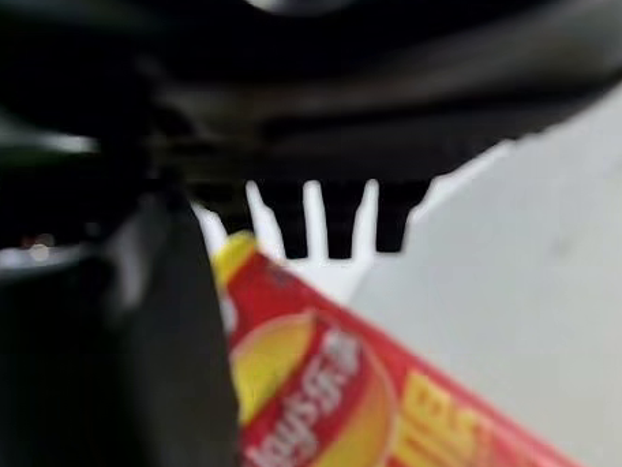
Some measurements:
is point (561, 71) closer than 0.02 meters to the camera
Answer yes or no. No.
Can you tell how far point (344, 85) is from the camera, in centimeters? About 5.1 centimeters.
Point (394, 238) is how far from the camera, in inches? About 5.1 inches.
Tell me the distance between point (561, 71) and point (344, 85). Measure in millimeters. About 27 millimeters.
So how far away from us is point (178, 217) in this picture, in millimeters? About 74 millimeters.
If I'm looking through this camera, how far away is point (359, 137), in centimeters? About 6.1 centimeters.
